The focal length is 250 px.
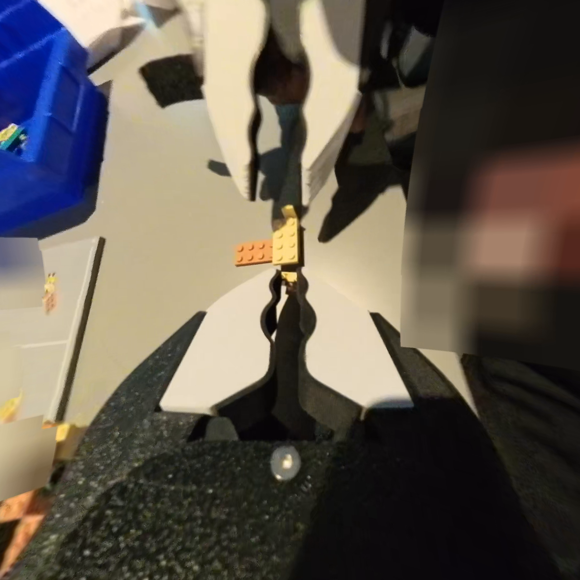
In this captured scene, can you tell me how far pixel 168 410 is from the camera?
0.062m

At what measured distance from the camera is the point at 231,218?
197 mm

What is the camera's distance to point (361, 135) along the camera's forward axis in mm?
189

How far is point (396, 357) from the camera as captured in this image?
76mm

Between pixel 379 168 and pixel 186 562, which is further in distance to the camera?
pixel 379 168

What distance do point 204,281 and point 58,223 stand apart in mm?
191

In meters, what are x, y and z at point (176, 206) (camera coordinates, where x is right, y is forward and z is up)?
(-0.097, 0.217, 0.072)

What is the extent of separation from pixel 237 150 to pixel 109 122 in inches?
10.55

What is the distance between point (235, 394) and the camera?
6.5 cm

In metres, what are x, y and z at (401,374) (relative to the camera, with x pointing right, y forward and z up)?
(0.032, 0.071, -0.024)

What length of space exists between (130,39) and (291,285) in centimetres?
43.4

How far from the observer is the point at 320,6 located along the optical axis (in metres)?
0.109

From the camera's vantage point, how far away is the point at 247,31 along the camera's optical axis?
11.4cm

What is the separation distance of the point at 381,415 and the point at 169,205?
0.748 ft

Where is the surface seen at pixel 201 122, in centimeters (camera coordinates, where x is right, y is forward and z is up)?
(-8.5, 24.4, 16.1)

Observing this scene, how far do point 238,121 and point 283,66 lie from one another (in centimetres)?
6.2

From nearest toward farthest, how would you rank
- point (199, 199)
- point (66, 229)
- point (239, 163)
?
point (239, 163)
point (199, 199)
point (66, 229)

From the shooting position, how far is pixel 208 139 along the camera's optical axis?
0.233 m

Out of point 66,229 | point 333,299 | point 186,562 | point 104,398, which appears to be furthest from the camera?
point 66,229

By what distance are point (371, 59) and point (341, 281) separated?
0.352ft

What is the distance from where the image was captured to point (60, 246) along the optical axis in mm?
233

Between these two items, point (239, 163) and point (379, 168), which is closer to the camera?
point (239, 163)

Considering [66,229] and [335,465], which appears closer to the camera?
[335,465]
